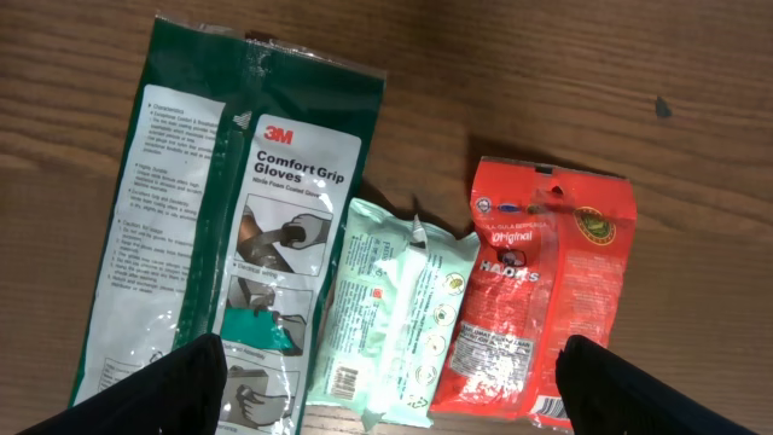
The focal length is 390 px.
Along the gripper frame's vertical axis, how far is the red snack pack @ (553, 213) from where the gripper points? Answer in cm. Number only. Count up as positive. -2.7
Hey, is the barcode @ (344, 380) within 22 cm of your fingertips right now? Yep
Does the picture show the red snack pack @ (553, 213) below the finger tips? Nope
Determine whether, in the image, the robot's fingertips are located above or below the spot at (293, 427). Above
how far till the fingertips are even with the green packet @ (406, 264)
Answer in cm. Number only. 12.0
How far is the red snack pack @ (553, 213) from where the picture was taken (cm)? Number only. 23.2
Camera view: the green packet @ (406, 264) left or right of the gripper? right
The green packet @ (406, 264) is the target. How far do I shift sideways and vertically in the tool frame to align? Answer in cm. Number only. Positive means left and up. (-1.0, -5.1)
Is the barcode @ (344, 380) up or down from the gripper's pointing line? down
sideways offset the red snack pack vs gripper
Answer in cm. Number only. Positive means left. -9.8
